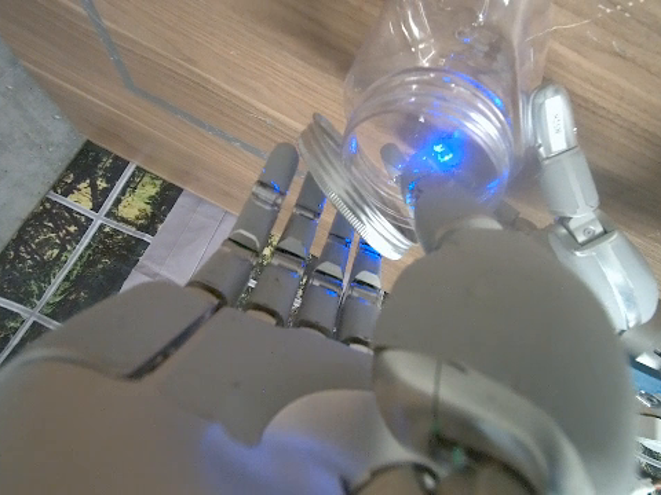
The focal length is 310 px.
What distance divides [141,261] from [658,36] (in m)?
0.702

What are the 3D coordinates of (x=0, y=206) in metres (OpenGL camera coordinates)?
(-0.564, 0.063, -0.543)

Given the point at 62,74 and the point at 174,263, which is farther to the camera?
the point at 174,263

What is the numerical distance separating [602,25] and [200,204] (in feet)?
2.086

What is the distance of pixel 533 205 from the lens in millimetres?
311

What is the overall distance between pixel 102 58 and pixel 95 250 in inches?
13.17

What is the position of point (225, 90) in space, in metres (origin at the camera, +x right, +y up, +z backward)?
(-0.118, 0.164, -0.357)

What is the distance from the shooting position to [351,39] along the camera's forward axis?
0.253m

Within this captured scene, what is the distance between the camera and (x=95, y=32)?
0.362m

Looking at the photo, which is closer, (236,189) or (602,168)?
(602,168)

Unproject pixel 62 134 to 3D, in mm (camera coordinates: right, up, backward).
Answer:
(-504, 197, -599)

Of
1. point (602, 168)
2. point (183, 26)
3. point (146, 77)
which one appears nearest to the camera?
point (602, 168)

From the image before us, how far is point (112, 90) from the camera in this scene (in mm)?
444

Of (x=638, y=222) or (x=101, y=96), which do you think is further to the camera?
(x=101, y=96)

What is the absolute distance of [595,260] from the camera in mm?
159

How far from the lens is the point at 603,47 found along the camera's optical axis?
192 millimetres

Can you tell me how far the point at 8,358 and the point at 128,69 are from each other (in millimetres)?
478

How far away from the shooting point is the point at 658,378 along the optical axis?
0.573 ft

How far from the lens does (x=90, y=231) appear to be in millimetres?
599

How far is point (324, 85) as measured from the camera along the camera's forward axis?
0.300 meters

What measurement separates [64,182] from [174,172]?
22.8 centimetres

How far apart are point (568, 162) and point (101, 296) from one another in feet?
2.240

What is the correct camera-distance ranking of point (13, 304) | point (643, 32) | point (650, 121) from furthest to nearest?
point (13, 304) > point (650, 121) > point (643, 32)
